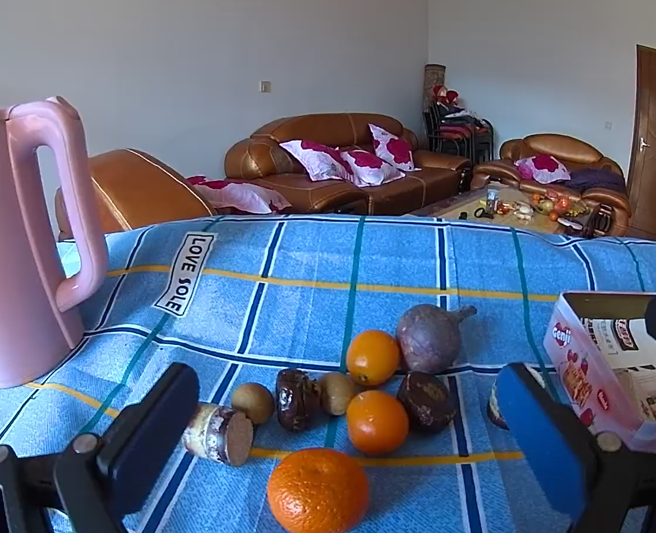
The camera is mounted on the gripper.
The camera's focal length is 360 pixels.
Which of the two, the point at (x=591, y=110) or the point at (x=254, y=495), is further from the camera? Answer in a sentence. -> For the point at (x=591, y=110) versus the point at (x=254, y=495), the deeper object is the point at (x=591, y=110).
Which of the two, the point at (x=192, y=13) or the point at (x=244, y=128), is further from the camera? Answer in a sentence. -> For the point at (x=192, y=13) versus the point at (x=244, y=128), the deeper object is the point at (x=244, y=128).
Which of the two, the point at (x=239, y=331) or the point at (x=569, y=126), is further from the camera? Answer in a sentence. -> For the point at (x=239, y=331) versus the point at (x=569, y=126), the deeper object is the point at (x=569, y=126).
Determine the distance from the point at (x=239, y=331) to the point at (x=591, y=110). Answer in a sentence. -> The Euclidean distance from the point at (x=239, y=331) to the point at (x=591, y=110) measures 4.25m.
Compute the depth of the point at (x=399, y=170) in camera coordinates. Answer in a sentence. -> Looking through the camera, the point at (x=399, y=170) is about 2.73m away.
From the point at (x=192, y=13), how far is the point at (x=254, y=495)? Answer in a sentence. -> The point at (x=192, y=13) and the point at (x=254, y=495) sit about 2.57m from each other.
